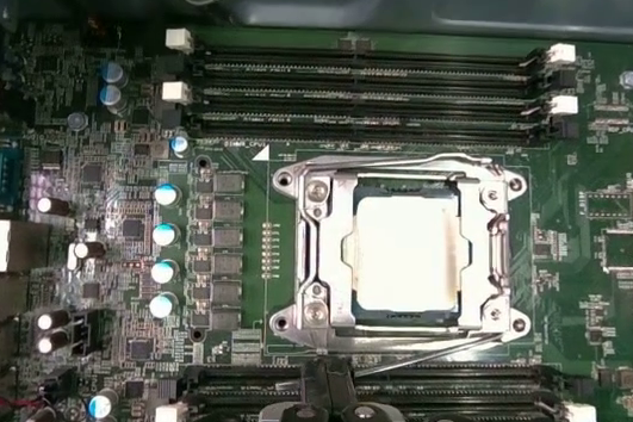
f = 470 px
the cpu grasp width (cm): 5
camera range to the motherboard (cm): 19
